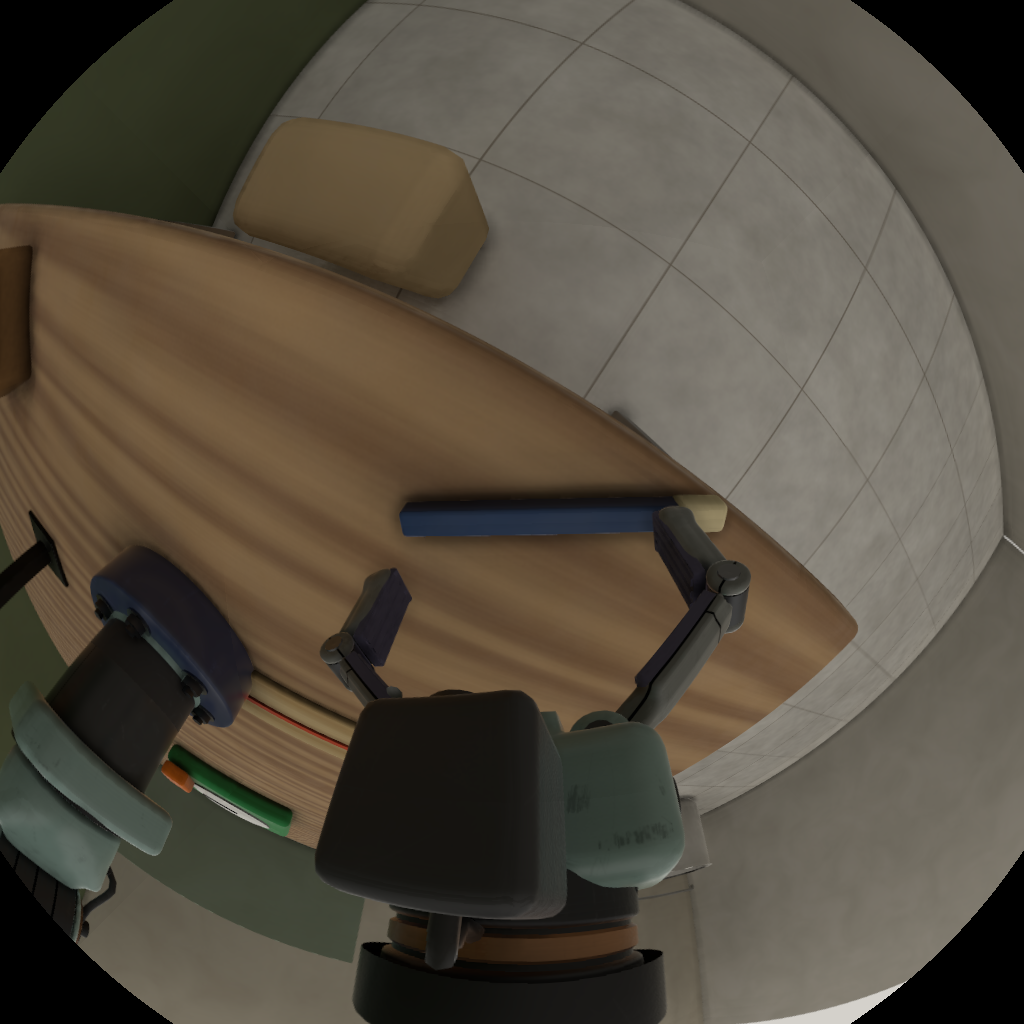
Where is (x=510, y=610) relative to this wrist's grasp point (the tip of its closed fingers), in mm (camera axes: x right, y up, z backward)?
(-5, -34, -54)

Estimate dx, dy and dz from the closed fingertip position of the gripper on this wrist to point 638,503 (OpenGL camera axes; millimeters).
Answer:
(47, 20, -16)

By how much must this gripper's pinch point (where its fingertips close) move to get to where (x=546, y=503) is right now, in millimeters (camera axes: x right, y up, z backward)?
(10, 20, -19)

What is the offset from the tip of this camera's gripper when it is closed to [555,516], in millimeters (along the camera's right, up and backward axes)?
(13, 14, -15)

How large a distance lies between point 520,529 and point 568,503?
22 millimetres

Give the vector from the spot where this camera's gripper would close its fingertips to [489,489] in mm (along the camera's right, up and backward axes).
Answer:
(-13, 25, -24)

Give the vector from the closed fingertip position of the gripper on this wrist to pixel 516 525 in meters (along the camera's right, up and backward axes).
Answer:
(-0.002, 0.011, -0.018)

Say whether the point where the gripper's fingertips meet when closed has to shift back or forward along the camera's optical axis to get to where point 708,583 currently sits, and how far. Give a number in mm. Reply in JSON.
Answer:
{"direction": "back", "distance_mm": 47}

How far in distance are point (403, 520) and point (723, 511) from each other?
0.440 feet

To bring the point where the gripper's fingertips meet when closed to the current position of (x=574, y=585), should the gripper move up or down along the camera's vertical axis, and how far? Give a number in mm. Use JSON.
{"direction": "down", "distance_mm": 19}

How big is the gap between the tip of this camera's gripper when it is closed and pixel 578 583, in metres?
0.056

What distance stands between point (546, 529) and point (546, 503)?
1.0cm

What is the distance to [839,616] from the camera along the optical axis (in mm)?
187

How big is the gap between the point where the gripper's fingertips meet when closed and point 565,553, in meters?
0.043

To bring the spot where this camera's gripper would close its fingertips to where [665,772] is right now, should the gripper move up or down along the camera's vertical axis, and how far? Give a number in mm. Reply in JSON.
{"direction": "down", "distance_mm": 22}

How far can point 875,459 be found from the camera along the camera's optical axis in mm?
822

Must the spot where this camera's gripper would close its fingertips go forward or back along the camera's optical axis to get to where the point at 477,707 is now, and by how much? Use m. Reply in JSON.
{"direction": "back", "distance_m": 0.092}

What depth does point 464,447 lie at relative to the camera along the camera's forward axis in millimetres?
145

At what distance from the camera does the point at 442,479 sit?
0.151 m

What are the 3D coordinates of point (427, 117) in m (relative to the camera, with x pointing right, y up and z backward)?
(-0.200, 0.932, -0.497)
